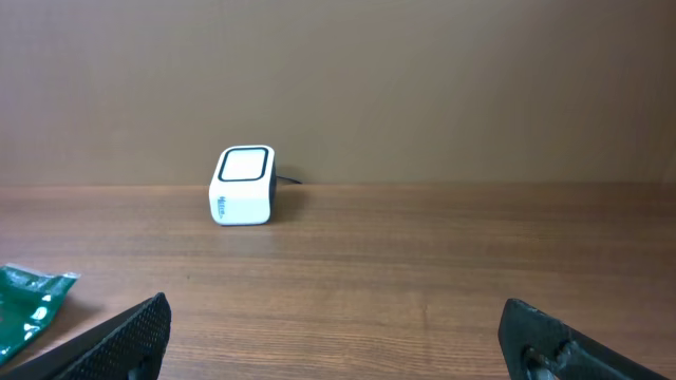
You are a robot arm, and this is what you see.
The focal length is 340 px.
In 3D, how far are the fingertips from the white barcode scanner at pixel [243, 186]?
~434 mm

